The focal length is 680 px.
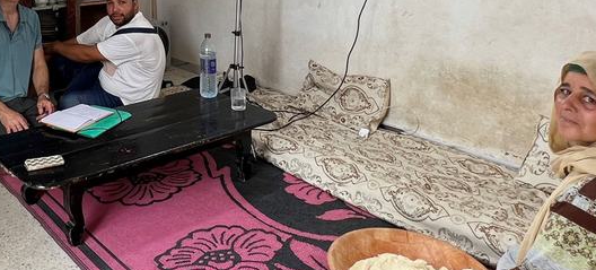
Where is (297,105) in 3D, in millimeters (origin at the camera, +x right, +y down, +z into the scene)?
(-14, -171, 3975)

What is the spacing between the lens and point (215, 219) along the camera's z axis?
2.73 metres

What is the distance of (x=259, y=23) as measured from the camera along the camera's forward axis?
441 cm

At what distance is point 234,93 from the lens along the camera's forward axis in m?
3.07

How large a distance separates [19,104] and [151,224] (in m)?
0.85

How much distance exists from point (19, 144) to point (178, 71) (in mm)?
2551

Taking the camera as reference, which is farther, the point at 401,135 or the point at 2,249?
the point at 401,135

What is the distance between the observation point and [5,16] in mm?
2781

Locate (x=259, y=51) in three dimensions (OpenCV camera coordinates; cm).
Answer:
(-26, -55, 447)

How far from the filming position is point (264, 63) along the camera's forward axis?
4.47m

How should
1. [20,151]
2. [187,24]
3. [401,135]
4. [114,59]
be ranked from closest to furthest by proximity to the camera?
[20,151]
[114,59]
[401,135]
[187,24]

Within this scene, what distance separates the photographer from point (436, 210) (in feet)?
9.12

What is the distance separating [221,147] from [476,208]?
1.28m

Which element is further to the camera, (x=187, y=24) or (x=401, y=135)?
(x=187, y=24)

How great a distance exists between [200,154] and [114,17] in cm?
80

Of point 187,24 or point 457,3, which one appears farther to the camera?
point 187,24

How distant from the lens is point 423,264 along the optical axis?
2.31 m

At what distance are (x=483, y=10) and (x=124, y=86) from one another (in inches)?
67.4

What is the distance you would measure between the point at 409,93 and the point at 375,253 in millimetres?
1470

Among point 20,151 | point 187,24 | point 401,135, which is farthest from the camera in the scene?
point 187,24

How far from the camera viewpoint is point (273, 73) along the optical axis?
443 cm

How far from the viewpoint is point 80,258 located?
7.78 ft

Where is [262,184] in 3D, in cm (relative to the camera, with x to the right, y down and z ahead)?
(-17, 22, 311)
